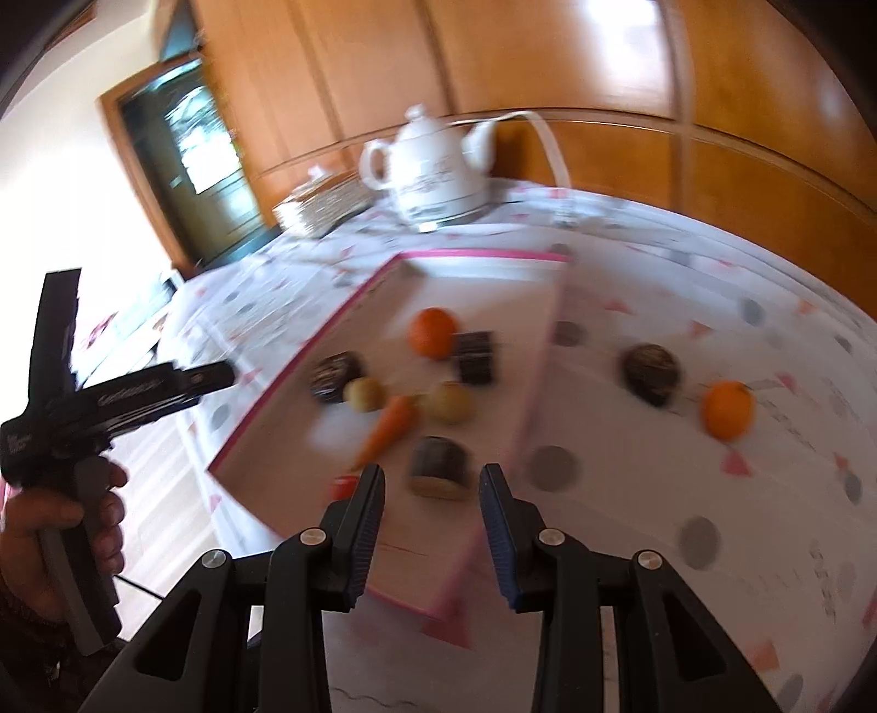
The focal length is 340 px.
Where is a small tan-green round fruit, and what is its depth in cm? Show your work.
Pixel: (366, 394)
Opposite edges: (364, 377), (364, 412)
Apparent size = 412 - 377 = 35 px
Real size ~ 2.4 cm
Distance = focal length * real size / apparent size = 340 * 2.4 / 35 = 23.3 cm
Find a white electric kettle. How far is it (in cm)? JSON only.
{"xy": [437, 169], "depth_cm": 40.0}
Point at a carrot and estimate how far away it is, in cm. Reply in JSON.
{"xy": [400, 414], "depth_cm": 20.9}
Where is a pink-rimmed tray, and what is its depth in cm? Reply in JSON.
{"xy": [278, 464], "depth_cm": 22.6}
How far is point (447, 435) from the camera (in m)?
0.211
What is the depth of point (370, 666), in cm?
12.5
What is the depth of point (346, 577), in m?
0.067
